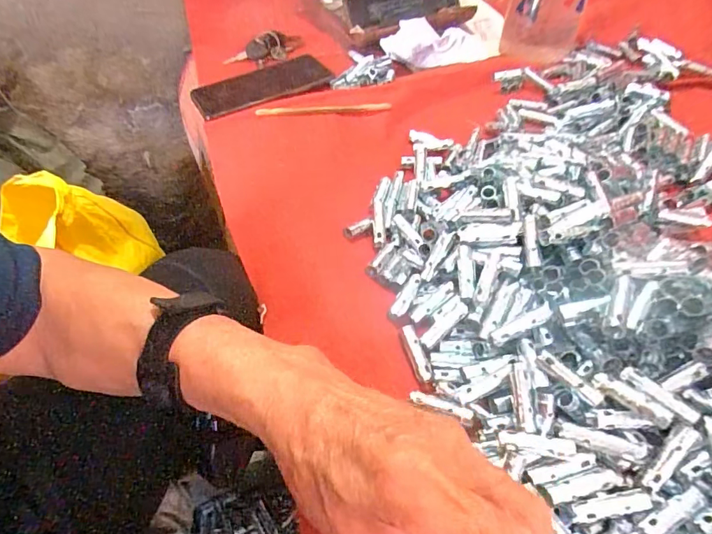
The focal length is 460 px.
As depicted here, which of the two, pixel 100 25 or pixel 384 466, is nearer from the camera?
pixel 384 466

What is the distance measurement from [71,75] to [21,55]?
0.07 metres

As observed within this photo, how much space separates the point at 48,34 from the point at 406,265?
0.64 meters

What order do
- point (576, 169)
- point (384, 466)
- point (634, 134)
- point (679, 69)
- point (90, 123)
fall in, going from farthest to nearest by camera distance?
1. point (90, 123)
2. point (679, 69)
3. point (634, 134)
4. point (576, 169)
5. point (384, 466)

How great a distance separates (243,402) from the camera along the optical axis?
22.4 cm

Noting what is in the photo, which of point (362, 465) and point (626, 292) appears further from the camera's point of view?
point (626, 292)

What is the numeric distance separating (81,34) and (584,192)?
0.69 metres

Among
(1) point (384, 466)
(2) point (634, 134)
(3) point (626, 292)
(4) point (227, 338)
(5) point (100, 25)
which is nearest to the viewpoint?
(1) point (384, 466)

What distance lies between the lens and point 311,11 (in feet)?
2.27

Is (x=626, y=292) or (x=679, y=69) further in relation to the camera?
(x=679, y=69)

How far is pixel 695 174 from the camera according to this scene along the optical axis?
1.407 ft

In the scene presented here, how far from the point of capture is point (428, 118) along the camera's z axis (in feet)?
1.70

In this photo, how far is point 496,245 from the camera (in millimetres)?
343

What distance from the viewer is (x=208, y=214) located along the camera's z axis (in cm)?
88.2

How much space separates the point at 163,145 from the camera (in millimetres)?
800

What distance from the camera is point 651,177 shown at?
0.40 metres

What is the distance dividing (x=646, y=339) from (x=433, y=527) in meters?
0.19

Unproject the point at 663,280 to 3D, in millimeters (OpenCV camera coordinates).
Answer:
(179, 8, 289)

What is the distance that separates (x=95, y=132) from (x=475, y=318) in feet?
2.33

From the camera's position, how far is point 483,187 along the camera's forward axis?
0.39 m

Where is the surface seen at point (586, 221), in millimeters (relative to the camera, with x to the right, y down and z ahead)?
(158, -32, 336)

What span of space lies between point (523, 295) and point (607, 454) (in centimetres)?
10.3

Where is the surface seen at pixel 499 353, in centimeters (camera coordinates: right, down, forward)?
(9.1, 5.6, 30.6)
